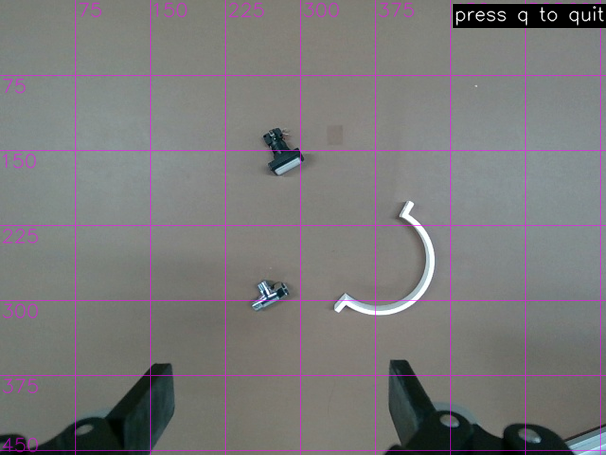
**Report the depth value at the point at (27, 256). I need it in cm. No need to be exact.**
60 centimetres

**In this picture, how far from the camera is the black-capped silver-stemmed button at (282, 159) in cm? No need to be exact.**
53 centimetres

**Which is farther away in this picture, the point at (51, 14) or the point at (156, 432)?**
the point at (51, 14)

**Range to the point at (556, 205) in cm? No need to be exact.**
53 centimetres

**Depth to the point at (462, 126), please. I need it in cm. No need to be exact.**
53 centimetres

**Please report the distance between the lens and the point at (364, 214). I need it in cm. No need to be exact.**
55 centimetres

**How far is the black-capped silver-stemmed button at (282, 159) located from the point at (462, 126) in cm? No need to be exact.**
27 centimetres

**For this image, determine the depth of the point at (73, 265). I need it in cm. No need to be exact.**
60 centimetres

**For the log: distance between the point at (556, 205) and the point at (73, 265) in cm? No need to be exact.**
75 centimetres

